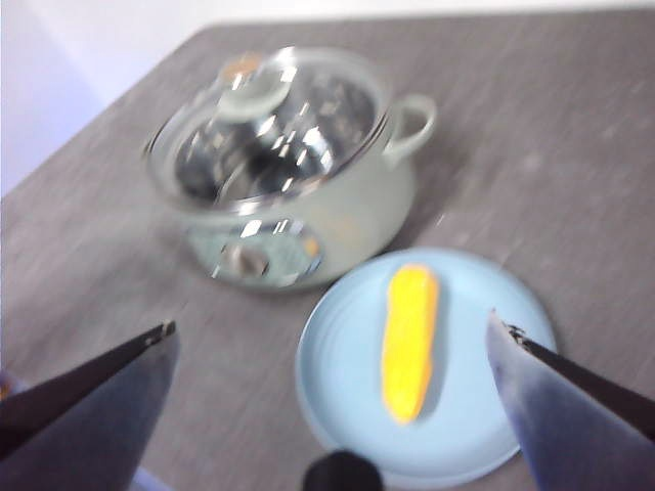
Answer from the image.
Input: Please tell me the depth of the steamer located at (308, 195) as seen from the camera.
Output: Approximately 36.1 centimetres.
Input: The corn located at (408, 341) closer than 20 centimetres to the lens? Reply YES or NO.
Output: NO
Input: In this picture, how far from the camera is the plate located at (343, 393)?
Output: Around 37.8 centimetres.
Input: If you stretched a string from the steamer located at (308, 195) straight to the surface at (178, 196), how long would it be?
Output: approx 12.5 centimetres
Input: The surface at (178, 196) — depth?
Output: Close to 40.7 centimetres.
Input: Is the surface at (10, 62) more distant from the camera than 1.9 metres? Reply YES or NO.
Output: NO
